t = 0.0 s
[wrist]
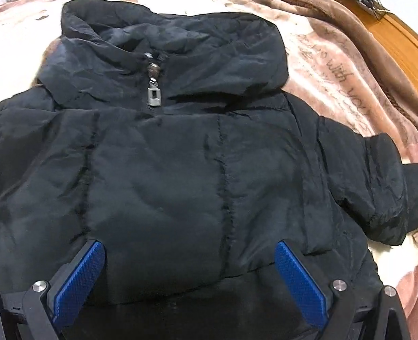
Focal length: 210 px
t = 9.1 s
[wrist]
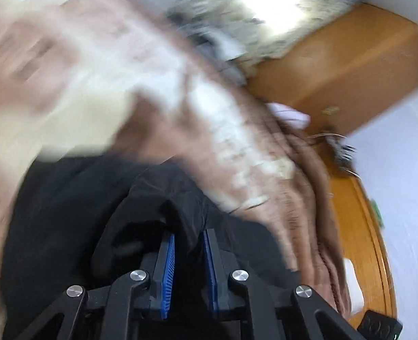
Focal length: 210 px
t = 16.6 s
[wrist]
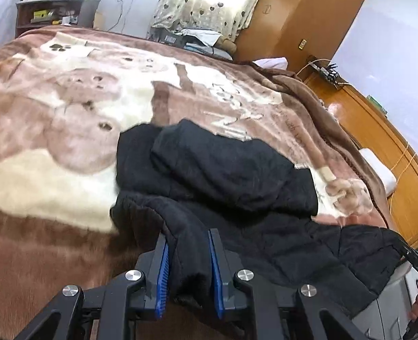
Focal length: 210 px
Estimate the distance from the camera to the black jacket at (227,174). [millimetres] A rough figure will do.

405

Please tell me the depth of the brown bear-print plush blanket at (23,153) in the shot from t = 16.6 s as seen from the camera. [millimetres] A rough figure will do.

313

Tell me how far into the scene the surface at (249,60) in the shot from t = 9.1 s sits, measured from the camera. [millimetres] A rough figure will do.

1493

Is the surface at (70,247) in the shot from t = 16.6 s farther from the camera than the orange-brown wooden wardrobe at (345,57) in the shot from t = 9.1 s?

No.

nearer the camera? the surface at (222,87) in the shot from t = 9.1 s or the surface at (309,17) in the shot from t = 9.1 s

surface at (222,87) in the shot from t = 9.1 s

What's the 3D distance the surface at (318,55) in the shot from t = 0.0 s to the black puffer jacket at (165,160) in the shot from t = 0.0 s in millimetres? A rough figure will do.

544

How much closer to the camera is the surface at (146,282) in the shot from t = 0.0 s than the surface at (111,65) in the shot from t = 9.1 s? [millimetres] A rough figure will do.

238

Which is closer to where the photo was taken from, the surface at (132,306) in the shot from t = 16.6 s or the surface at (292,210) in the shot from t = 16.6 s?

surface at (132,306) in the shot from t = 16.6 s

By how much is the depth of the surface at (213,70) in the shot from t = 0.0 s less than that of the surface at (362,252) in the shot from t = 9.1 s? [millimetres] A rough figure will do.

635

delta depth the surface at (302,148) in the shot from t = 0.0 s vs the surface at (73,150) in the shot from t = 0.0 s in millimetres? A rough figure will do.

97

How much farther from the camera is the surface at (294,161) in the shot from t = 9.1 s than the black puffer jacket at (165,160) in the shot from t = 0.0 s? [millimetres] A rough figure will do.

748

